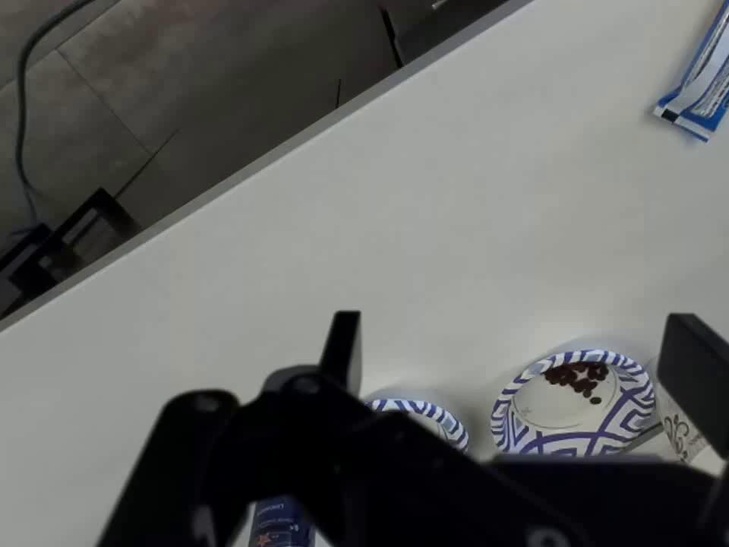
| the surface at x=544, y=43 depth value | 14.6 inches |
| lens-to-bowl at x=569, y=413 distance | 21.2 inches |
| the surface at x=36, y=304 depth | 19.3 inches |
| the surface at x=418, y=178 z-depth | 16.5 inches |
| depth to the surface at x=626, y=450 | 21.9 inches |
